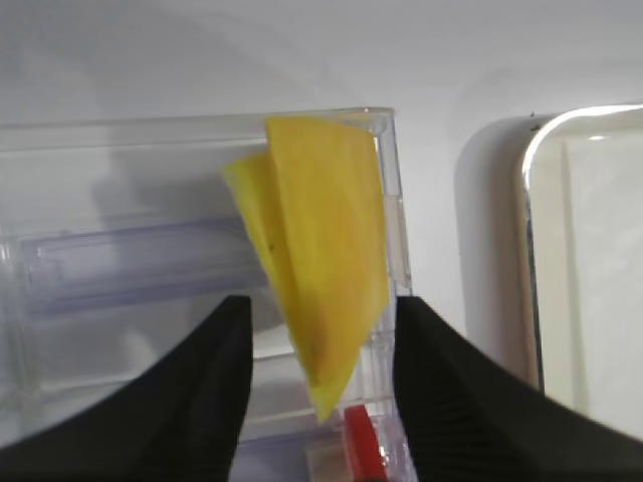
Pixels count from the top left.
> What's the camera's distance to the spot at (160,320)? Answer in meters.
Estimated at 0.231 m.
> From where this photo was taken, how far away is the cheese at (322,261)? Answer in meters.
Around 0.159 m.
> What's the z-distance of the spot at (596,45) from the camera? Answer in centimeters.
It's roughly 23.4 cm from the lens.
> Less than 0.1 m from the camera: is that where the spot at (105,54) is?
No.
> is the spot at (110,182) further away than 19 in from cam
No.
